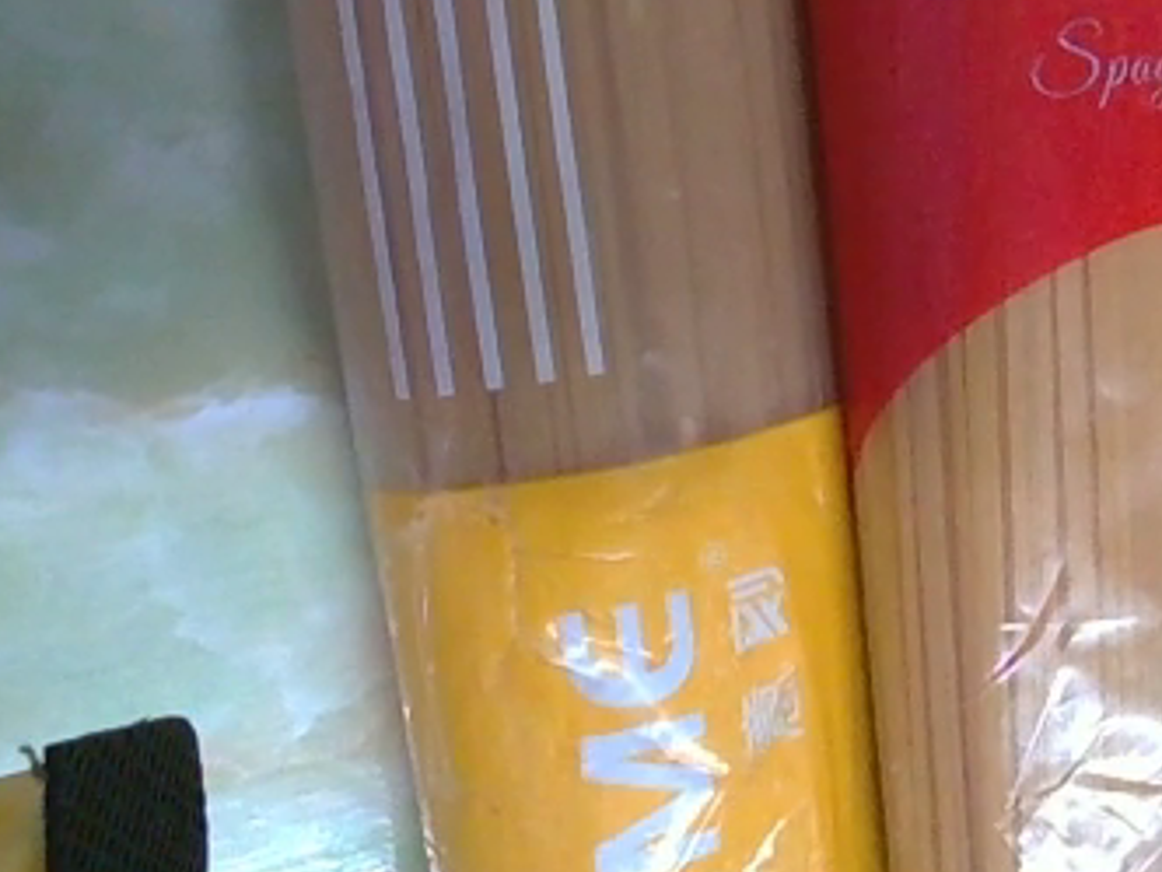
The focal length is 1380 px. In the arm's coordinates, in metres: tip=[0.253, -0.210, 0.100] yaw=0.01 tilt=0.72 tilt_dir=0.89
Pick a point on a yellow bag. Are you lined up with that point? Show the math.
Yellow bag: at (610, 527)
Going straight down, the gripper lands at: (390, 582)
Offset right in the image ≈ 0.021 m
Offset up in the image ≈ 0.008 m
Image right, in the arm's axes = (cos(yaw), sin(yaw)) = (cos(0.01), sin(0.01)) = (1.000, 0.010)
Image up, in the arm's axes = (-sin(yaw), cos(yaw)) = (-0.010, 1.000)
Move = offset right * image right + offset up * image up = 0.021 * (1.000, 0.010) + 0.008 * (-0.010, 1.000) = (0.021, 0.008) m
New position = tip + move = (0.253, -0.210) + (0.021, 0.008) = (0.274, -0.202) m
Length of the move = sqrt(0.021^2 + 0.008^2) = 0.022 m
Lined up (within 0.02 m)? 0.022 >= 0.02, so no
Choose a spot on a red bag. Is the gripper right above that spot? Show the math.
Red bag: at (1135, 351)
Going straight down, the gripper lands at: (390, 582)
Offset right in the image ≈ 0.084 m
Offset up in the image ≈ 0.028 m
Image right, in the arm's axes = (cos(yaw), sin(yaw)) = (cos(0.01), sin(0.01)) = (1.000, 0.010)
Image up, in the arm's axes = (-sin(yaw), cos(yaw)) = (-0.010, 1.000)
Move = offset right * image right + offset up * image up = 0.084 * (1.000, 0.010) + 0.028 * (-0.010, 1.000) = (0.084, 0.029) m
New position = tip + move = (0.253, -0.210) + (0.084, 0.029) = (0.337, -0.181) m
Length of the move = sqrt(0.084^2 + 0.029^2) = 0.089 m
Lined up (within 0.02 m)? 0.089 >= 0.02, so no
